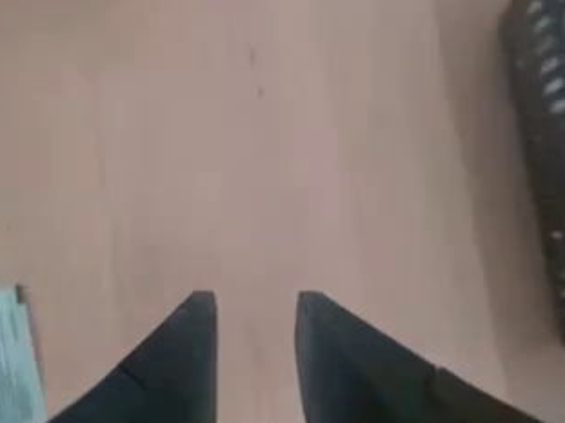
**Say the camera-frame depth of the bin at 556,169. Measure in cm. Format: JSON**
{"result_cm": 21.3}

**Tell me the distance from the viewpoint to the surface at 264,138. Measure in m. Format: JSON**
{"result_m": 0.232}

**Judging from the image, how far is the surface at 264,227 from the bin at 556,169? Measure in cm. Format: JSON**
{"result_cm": 10.1}

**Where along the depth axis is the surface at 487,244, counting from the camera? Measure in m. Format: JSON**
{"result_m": 0.241}

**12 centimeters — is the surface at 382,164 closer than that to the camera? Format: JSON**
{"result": false}

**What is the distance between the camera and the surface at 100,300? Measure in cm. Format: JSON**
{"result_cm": 21.6}

